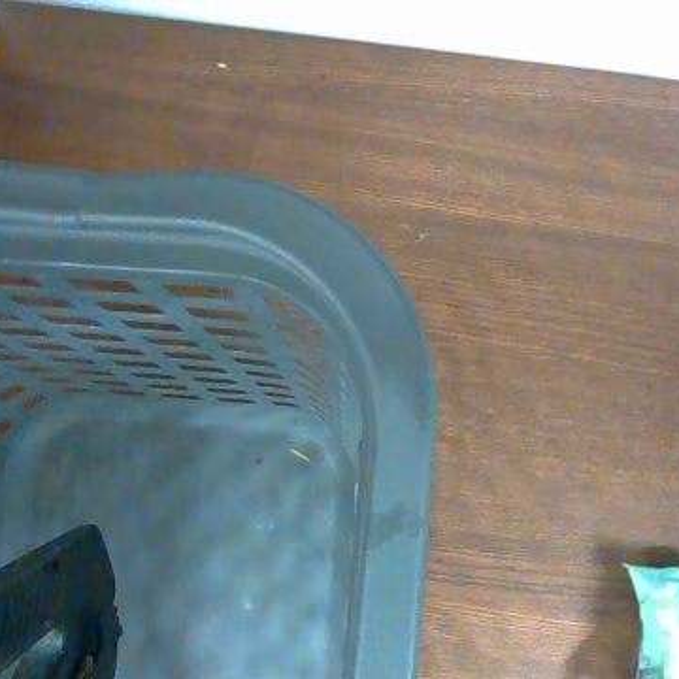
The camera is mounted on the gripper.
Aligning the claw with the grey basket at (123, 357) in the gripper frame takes 6.1 inches to the left and 3.0 inches down.
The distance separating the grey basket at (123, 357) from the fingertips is 10.7 inches.
